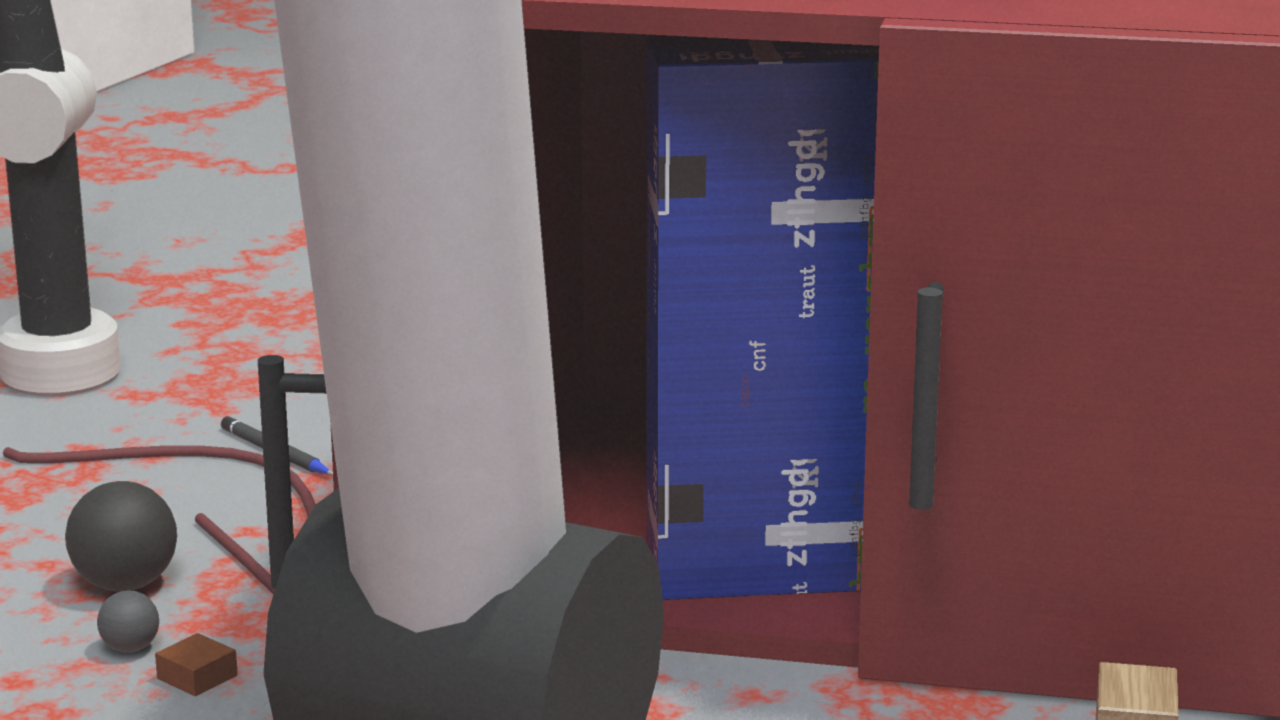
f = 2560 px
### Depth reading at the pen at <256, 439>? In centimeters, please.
The pen at <256, 439> sits 149.3cm from the camera.

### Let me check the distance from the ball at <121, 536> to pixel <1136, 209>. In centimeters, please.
In the real scene, the ball at <121, 536> and pixel <1136, 209> are separated by 53.2cm, point to point.

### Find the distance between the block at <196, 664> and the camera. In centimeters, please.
The distance from the camera to the block at <196, 664> is 122.0cm.

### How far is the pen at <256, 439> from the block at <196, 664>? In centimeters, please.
distance from the pen at <256, 439> to the block at <196, 664> is roughly 29.0cm

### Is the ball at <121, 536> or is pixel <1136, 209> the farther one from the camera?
For the ball at <121, 536> versus pixel <1136, 209>, the deeper object is the ball at <121, 536>.

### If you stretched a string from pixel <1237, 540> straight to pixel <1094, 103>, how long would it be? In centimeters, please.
Going straight from pixel <1237, 540> to pixel <1094, 103> covers 21.6cm.

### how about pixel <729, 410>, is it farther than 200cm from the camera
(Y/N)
N

